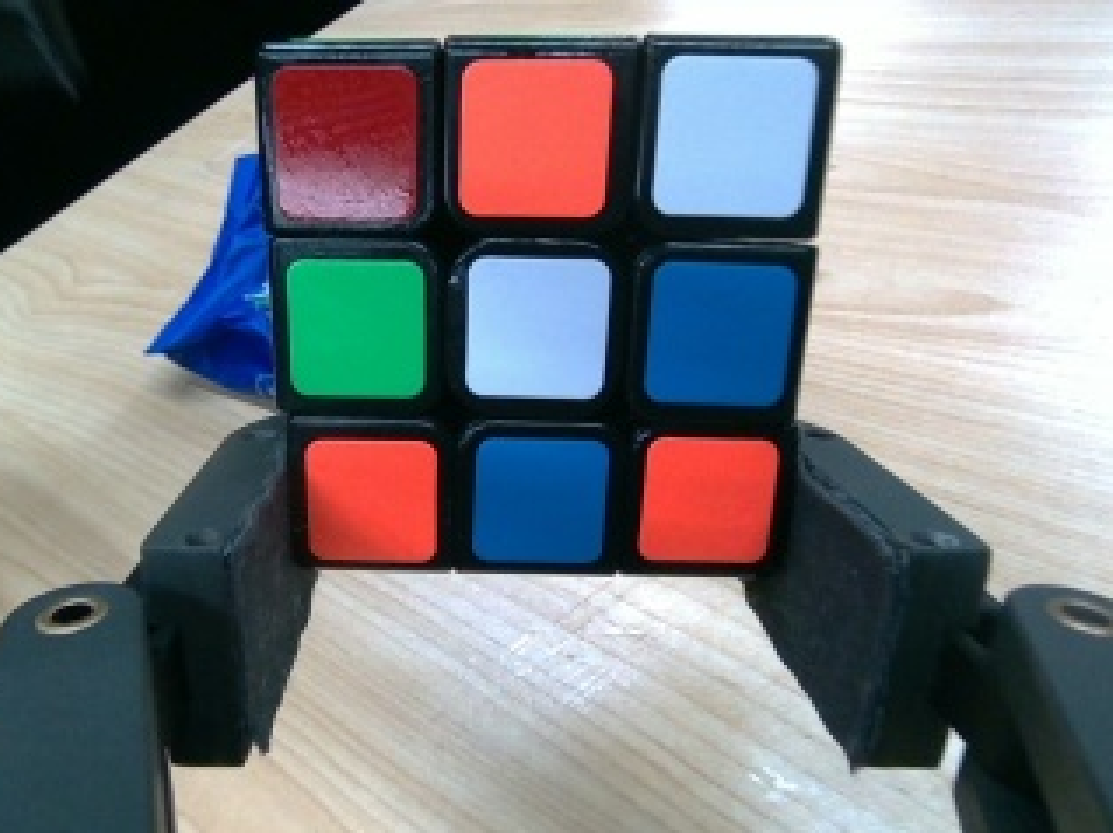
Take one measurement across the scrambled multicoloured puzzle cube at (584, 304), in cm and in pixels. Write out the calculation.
Physical size ≈ 5.6 cm
Opposite edges: (274, 304), (806, 304)
Apparent size = 806 − 274 = 532 px
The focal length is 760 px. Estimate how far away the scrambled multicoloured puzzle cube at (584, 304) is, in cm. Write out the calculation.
Depth = focal length × physical size / apparent size = 760 × 5.6 / 532 = 8.0 cm
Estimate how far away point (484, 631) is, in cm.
19.4
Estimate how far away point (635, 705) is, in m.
0.172
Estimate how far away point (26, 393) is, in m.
0.329
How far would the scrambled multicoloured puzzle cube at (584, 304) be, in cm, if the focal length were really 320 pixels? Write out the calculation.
Depth = focal length × physical size / apparent size = 320 × 5.6 / 532 = 3.4 cm
